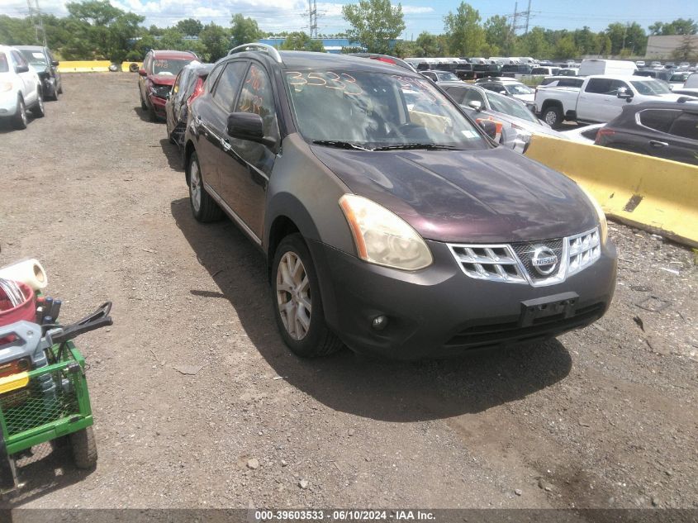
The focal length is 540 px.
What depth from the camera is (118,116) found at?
14.5m

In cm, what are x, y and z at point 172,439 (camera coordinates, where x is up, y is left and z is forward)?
(-90, 89, 273)

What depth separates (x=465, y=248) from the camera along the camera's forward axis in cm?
273

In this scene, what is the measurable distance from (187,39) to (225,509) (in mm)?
86436

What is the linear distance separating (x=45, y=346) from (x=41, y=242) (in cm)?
335

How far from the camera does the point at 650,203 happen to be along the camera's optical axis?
6145 millimetres

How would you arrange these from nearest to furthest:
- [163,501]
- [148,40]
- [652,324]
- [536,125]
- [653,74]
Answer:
[163,501] → [652,324] → [536,125] → [653,74] → [148,40]

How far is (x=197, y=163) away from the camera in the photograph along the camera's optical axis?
569 centimetres

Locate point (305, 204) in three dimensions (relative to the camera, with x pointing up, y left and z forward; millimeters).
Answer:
(331, 254, 3135)

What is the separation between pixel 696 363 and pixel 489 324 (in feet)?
6.35

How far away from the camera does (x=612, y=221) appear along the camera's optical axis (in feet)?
21.2

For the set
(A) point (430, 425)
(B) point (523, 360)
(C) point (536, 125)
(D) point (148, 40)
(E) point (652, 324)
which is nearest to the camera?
(A) point (430, 425)

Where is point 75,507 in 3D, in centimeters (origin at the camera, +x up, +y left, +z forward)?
(-105, 116, 229)

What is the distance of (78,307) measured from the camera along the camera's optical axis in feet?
13.1

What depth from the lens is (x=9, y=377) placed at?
2141 mm

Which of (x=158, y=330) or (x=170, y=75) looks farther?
(x=170, y=75)

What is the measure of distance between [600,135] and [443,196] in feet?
22.0

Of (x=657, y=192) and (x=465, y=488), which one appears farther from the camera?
(x=657, y=192)

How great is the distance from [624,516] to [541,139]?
20.4ft

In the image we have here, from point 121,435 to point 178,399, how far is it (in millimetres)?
363

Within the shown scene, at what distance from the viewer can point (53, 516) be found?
88.4 inches

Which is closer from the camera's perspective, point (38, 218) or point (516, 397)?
point (516, 397)

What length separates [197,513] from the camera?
231 cm
